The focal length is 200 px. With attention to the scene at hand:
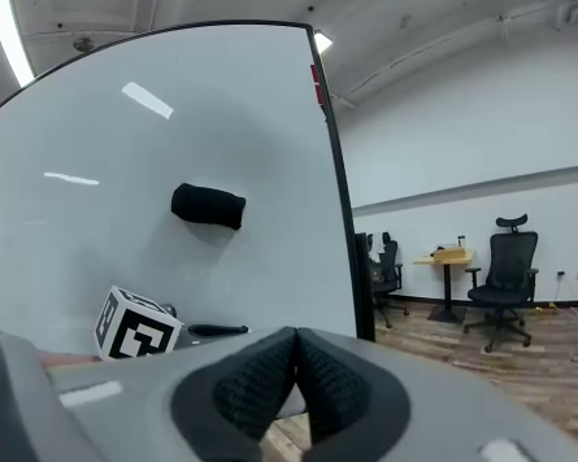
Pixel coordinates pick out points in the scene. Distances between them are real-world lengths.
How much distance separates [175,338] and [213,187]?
0.261 meters

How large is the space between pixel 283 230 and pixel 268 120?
9.11 inches

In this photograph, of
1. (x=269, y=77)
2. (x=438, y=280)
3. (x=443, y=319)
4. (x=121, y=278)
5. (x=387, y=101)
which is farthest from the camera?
(x=387, y=101)

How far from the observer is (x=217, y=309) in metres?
0.339

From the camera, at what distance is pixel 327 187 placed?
392mm

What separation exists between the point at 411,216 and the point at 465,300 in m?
1.284

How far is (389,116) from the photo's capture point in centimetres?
235.7

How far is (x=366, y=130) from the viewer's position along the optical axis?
2697mm

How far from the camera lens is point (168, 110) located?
0.334 metres

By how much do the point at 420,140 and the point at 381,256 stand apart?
165.1 cm

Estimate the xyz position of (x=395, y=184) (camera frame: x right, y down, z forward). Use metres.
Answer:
(1.462, -0.637, 2.449)

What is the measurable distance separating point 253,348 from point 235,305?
288 millimetres

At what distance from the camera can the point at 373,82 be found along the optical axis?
2211mm

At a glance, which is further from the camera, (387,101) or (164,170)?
(387,101)

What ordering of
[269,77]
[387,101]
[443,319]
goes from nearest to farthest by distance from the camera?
[269,77] < [443,319] < [387,101]

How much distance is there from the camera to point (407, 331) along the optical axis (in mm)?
1757

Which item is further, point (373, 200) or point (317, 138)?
point (373, 200)

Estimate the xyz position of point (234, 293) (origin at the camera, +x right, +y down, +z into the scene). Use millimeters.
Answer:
(-101, 116, 347)

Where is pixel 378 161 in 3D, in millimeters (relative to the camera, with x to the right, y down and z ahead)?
(1302, -1019, 2610)

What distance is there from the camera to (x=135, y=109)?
31.9 centimetres

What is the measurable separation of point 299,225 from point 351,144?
311.9cm

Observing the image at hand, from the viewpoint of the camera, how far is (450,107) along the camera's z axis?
1.675 meters

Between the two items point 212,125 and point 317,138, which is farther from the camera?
point 317,138
